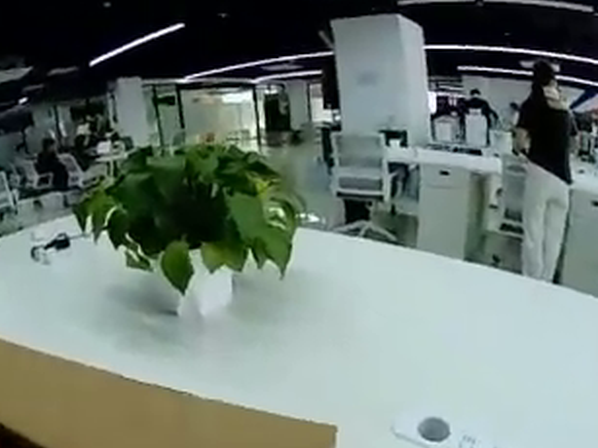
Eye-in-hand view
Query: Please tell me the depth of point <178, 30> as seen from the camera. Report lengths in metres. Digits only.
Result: 5.281
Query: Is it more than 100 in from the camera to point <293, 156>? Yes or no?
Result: yes
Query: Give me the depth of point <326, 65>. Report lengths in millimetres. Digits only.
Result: 5936
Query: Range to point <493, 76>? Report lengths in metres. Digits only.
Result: 5.573
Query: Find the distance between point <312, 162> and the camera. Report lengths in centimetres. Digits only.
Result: 562.8
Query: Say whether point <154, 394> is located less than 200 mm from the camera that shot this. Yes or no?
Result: yes
